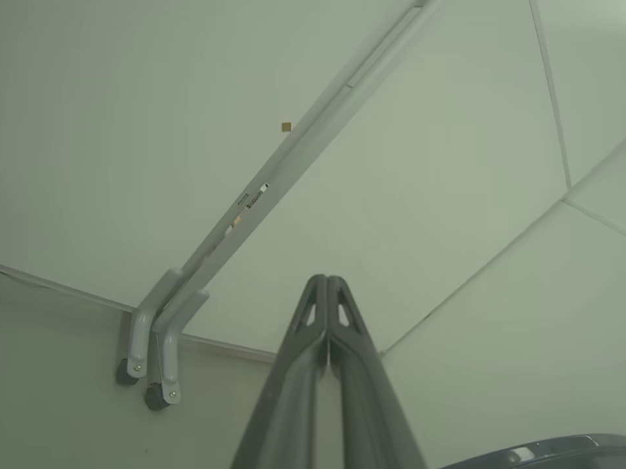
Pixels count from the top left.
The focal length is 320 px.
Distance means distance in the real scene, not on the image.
Measure the point at 60,434 to the point at 25,418, straight line. Roughly is fine. Spell it out.
Six centimetres.
Measure the point at 30,387 to the point at 92,338, straight line. Roughly is fine. Spell it out.
Fifteen centimetres.
Measure the point at 58,368 to the point at 53,454, straight line. Roughly is fine. Spell it out.
Seventeen centimetres.
What is the distance between the camera and the point at 27,446? Roughly is fine. Spell it out.
Fifty-one centimetres.
Checking: how far is the point at 58,368 from my camera right now? Roughly is fine. Spell it out.
Sixty-four centimetres.
what is distance of the point at 60,434 to the camera
Roughly is fine. Spell it out.
Fifty-six centimetres.
Quick one: depth of the point at 53,454? Roughly is fine. Spell it out.
Fifty-three centimetres.
Of the two, the point at 30,387 and the point at 92,338, which one is farther back?
The point at 92,338.
